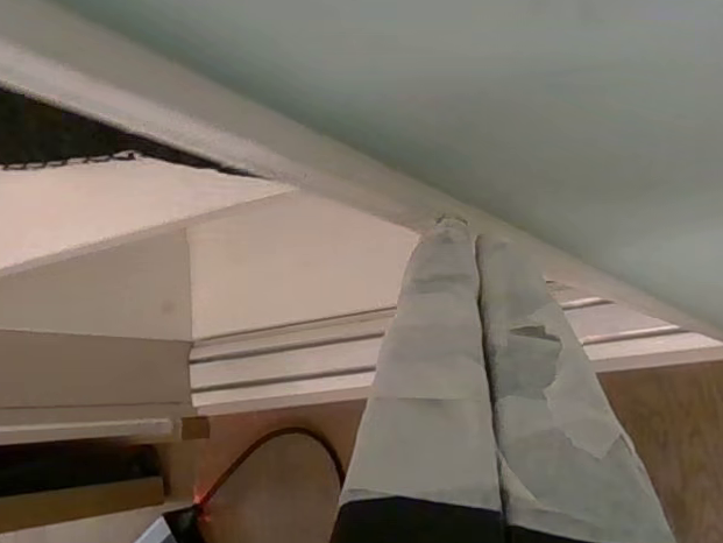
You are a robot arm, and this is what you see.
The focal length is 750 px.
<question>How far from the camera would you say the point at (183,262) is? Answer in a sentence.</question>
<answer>In this image, the depth of the point at (183,262) is roughly 109.4 cm.</answer>
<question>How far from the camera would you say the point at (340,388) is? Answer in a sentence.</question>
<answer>In this image, the depth of the point at (340,388) is roughly 98.0 cm.</answer>
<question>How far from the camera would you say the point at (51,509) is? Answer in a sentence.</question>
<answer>In this image, the depth of the point at (51,509) is roughly 100.0 cm.</answer>
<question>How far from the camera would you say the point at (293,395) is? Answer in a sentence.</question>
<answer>In this image, the depth of the point at (293,395) is roughly 101.8 cm.</answer>
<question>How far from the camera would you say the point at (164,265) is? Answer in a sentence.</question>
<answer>In this image, the depth of the point at (164,265) is roughly 105.8 cm.</answer>
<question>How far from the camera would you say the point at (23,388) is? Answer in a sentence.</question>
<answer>In this image, the depth of the point at (23,388) is roughly 86.6 cm.</answer>
